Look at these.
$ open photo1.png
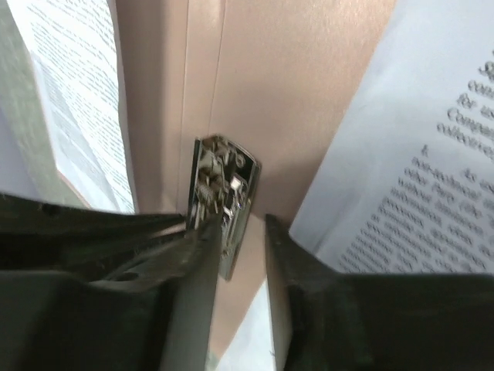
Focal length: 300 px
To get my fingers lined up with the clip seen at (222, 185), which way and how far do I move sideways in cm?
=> Left: 1.1 centimeters.
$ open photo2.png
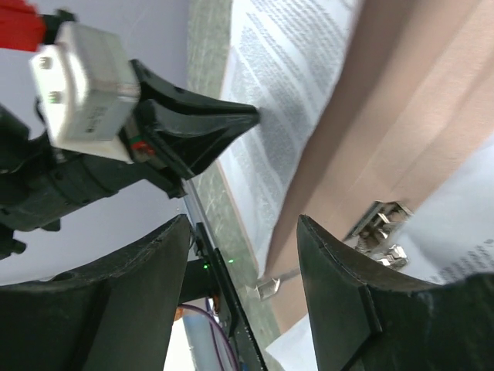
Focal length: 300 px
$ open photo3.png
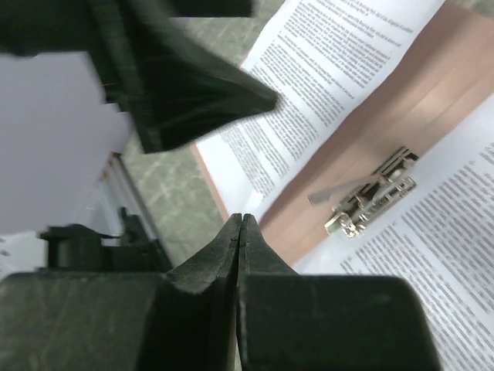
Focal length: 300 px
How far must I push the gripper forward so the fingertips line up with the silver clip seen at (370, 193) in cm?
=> 7.8 centimeters.
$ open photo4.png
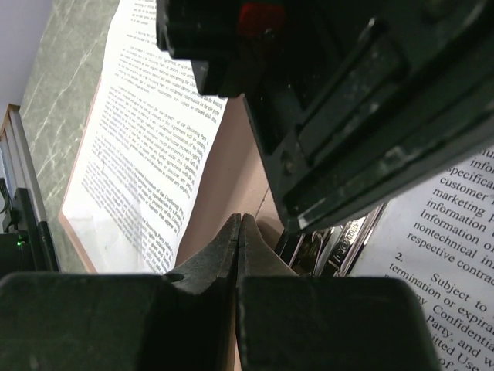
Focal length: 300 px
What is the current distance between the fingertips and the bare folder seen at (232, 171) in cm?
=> 3.0 centimeters.
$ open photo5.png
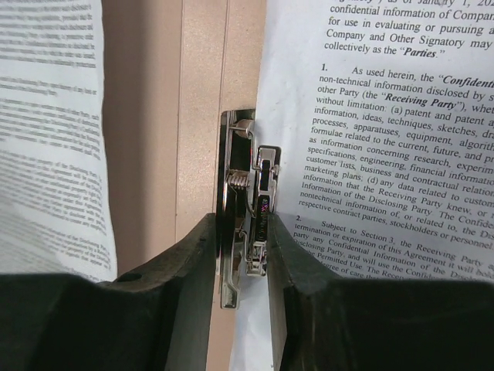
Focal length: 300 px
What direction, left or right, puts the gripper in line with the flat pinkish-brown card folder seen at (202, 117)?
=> Left.
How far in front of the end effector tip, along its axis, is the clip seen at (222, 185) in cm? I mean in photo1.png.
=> 2.0 centimeters.
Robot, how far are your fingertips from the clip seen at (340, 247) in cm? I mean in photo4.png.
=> 4.9 centimeters.
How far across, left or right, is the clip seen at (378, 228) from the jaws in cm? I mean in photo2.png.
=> Right: 7.0 centimeters.
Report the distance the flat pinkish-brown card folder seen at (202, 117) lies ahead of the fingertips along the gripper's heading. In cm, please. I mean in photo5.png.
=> 3.8 centimeters.
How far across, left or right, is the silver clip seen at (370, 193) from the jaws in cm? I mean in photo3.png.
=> Right: 10.4 centimeters.
